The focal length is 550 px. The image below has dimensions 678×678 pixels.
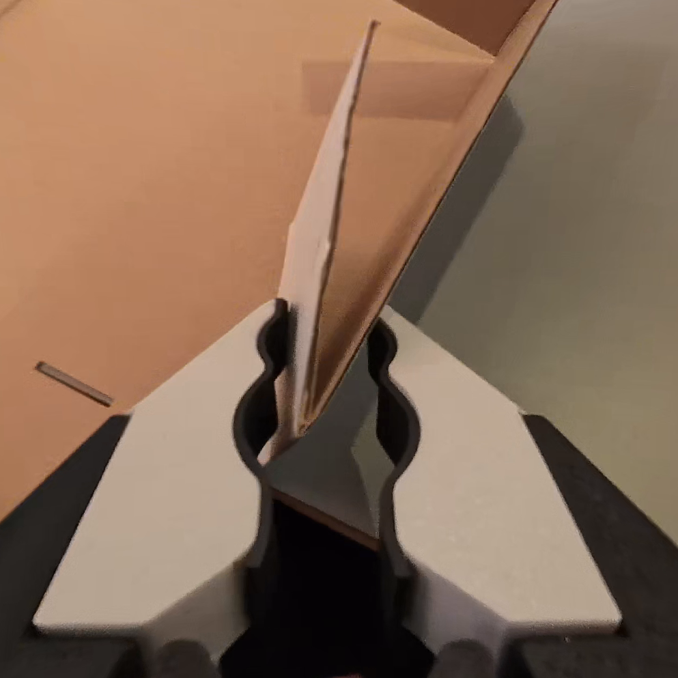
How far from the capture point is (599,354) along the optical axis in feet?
0.639

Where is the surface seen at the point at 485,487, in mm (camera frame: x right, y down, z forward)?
(22, 22, 80)

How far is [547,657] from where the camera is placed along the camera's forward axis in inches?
2.30

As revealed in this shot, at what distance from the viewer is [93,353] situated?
221 millimetres

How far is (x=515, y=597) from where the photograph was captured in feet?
0.212

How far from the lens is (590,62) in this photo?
270mm

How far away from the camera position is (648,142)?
241mm

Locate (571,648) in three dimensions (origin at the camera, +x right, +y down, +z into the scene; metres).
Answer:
(0.026, 0.035, 0.060)

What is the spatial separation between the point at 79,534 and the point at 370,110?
0.233 m

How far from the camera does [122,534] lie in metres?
0.072

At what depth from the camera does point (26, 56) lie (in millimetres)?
337

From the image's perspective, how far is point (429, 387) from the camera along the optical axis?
3.97 inches

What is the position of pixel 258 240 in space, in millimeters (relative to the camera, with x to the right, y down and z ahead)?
(-34, -40, 236)
